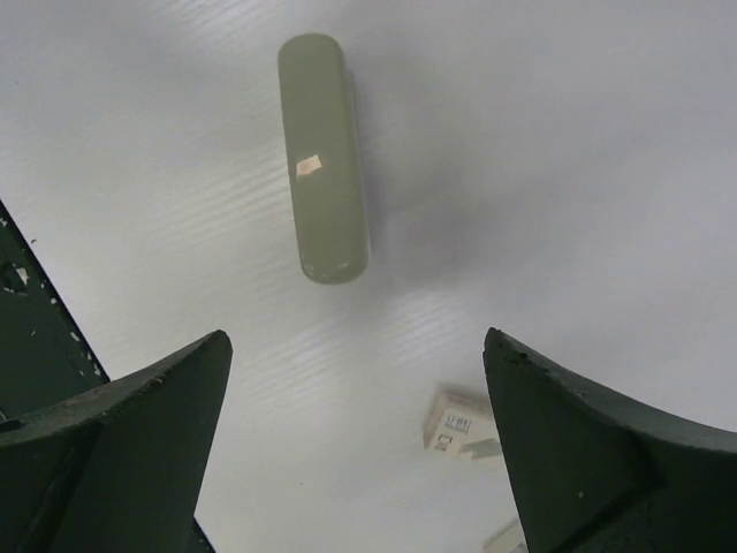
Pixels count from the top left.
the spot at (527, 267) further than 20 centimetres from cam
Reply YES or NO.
YES.

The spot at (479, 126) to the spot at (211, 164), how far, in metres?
approx 0.136 metres

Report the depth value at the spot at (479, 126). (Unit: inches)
Close to 8.7 inches.

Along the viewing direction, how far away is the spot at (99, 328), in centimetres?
Estimated at 25.1 centimetres.

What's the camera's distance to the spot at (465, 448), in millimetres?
I'd estimate 242 millimetres.

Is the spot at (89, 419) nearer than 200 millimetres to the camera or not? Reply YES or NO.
YES.

